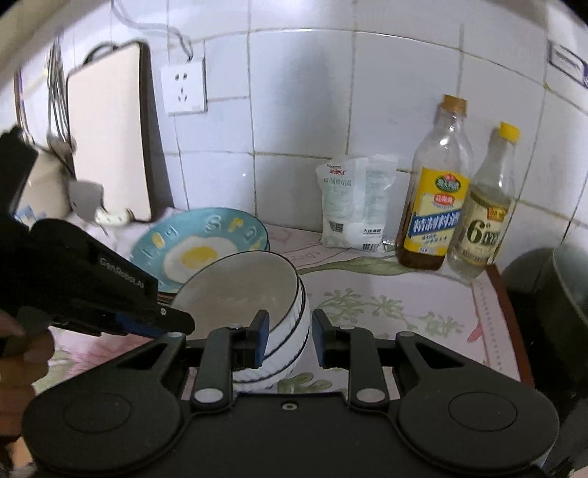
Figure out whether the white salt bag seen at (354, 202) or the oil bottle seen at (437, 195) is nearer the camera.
The oil bottle
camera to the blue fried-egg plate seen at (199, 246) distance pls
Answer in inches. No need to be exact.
~16 in
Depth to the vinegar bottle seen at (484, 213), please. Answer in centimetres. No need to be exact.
~31 cm
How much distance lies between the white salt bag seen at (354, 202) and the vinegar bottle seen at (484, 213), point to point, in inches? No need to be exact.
~8 in
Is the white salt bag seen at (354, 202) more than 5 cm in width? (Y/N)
Y
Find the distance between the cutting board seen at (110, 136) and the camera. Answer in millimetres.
~425 mm
